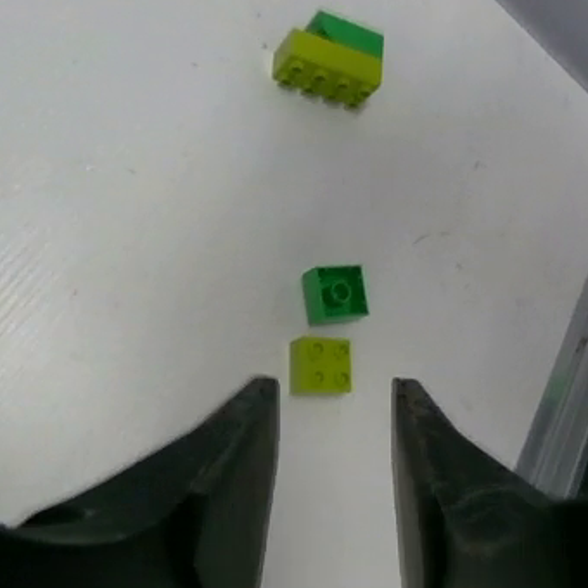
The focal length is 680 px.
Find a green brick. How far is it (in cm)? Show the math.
Location: (332, 287)
Opposite edges: (306, 298), (364, 290)
Size in the image = √((364 − 306)² + (298 − 290)²) = 59 px
Real size ≈ 3.6 cm
Distance = focal length × real size ÷ size in the image = 680 × 3.6 ÷ 59 = 41.5 cm
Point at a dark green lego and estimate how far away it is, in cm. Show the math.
Location: (325, 25)
Opposite edges: (311, 19), (382, 47)
Size in the image = √((382 − 311)² + (47 − 19)²) = 76 px
Real size ≈ 4.9 cm
Distance = focal length × real size ÷ size in the image = 680 × 4.9 ÷ 76 = 43.8 cm
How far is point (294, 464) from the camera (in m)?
0.392
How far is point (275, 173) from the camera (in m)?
0.425
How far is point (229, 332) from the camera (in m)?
0.389
